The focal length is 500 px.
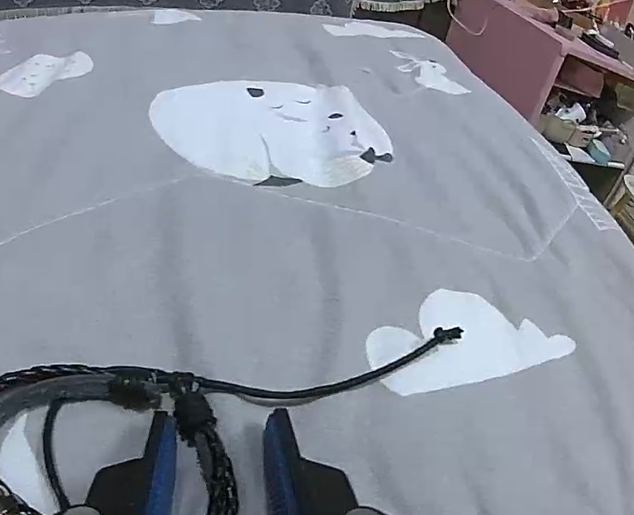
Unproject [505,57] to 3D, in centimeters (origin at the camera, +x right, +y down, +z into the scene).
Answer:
(63.2, -64.4, 145.3)

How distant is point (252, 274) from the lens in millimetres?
158

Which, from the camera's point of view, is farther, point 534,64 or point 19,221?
point 534,64

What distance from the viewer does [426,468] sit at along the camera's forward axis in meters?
0.122

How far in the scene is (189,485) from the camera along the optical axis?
4.11 inches

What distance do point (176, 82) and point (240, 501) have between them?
21.2 cm

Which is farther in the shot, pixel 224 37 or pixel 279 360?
pixel 224 37

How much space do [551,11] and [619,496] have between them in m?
1.715

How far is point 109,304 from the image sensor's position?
5.41 inches

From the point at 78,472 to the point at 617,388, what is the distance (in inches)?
6.94

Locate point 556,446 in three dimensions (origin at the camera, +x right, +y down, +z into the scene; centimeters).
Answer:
(7.7, 5.5, 13.5)

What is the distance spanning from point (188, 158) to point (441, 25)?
1.728 meters

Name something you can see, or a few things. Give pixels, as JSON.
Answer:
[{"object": "black braided bracelet", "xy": [135, 391]}]

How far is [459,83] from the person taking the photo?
31.7 centimetres

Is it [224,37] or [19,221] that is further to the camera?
[224,37]

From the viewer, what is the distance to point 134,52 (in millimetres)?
270

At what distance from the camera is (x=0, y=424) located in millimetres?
99

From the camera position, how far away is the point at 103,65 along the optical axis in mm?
252
